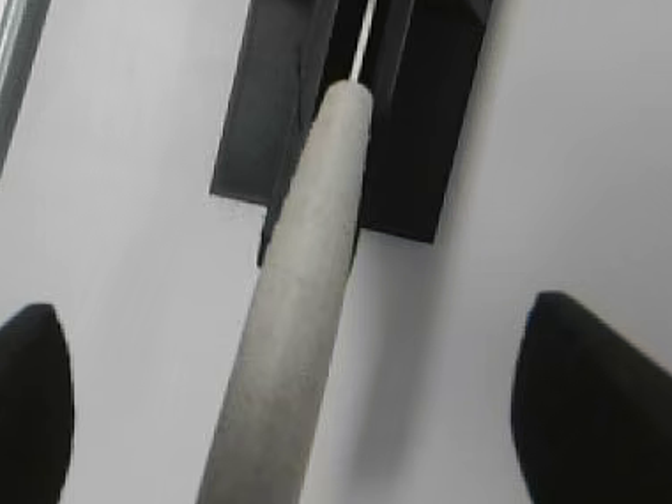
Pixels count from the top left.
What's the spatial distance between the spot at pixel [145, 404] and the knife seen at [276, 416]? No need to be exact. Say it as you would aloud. seventeen centimetres
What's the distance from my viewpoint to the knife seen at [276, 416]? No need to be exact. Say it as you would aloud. sixteen centimetres
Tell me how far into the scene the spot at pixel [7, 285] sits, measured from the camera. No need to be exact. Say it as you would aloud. thirty-one centimetres
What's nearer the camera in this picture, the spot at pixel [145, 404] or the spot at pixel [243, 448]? the spot at pixel [243, 448]
